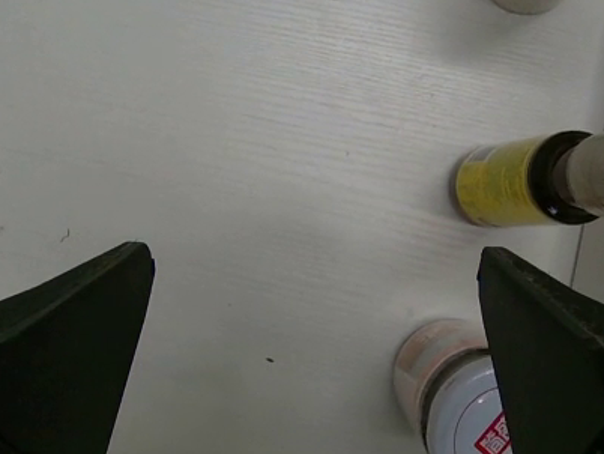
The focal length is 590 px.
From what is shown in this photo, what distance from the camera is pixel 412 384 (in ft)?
0.906

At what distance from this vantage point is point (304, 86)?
31.7 centimetres

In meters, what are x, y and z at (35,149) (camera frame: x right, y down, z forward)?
(-0.141, -0.041, 0.316)

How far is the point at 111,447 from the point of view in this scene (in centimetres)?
32.3

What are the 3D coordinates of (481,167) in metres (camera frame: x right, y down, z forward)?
(0.084, -0.028, 0.272)

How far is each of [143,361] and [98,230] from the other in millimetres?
73

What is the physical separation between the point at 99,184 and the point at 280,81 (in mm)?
110

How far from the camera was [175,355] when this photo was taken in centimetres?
32.1

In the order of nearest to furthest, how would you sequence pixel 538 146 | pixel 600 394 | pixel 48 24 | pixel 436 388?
pixel 600 394 → pixel 538 146 → pixel 436 388 → pixel 48 24

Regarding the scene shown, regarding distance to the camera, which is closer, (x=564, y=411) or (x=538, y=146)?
(x=564, y=411)

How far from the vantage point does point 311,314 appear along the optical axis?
0.321 meters

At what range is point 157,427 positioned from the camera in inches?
12.70

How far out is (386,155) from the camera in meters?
0.319

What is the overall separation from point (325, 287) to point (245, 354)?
5.5cm

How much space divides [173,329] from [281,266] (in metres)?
0.066

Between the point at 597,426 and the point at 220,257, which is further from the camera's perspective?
the point at 220,257

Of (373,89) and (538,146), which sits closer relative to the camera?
(538,146)

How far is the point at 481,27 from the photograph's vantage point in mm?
318

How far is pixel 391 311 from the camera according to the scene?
1.057ft

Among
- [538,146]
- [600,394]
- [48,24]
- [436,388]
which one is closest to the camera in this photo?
[600,394]

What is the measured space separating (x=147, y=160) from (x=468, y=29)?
189mm

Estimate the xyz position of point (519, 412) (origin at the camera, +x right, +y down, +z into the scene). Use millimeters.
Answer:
(43, 37, 117)

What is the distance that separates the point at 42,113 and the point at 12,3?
61mm
